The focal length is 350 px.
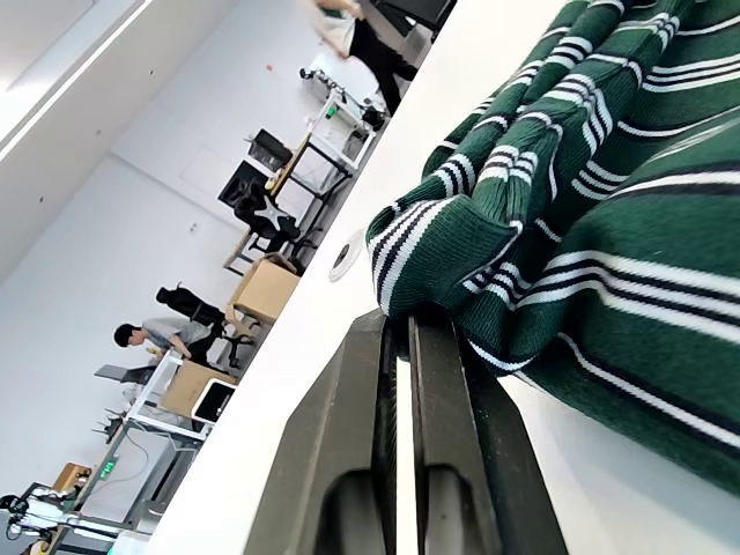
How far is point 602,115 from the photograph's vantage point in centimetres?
11.2

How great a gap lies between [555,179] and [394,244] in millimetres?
62

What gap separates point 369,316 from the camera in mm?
83

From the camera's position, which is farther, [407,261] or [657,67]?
[657,67]

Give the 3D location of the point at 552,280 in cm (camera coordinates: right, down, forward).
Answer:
(4.2, -0.4, 8.9)

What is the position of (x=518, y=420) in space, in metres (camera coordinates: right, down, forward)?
(0.023, 0.021, 0.060)

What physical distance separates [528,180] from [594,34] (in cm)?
9.5

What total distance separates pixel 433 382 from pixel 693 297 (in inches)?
2.15

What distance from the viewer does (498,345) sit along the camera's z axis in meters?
0.083

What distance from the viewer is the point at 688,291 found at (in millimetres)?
70

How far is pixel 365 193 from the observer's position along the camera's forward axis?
461mm

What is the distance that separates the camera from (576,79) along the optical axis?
0.378 feet

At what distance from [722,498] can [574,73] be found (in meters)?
0.128

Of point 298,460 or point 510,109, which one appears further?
point 510,109

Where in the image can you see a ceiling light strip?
(72, 80)

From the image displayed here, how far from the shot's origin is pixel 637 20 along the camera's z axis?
132mm

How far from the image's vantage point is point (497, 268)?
87mm

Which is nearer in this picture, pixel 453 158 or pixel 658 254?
pixel 658 254
